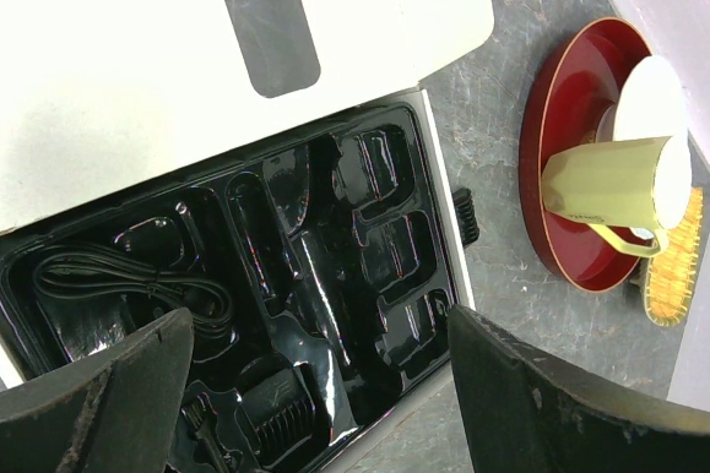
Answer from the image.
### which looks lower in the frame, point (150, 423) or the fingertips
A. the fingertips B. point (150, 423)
B

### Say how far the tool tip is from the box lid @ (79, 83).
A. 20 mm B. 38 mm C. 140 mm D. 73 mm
C

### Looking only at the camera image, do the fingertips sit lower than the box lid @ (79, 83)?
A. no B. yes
B

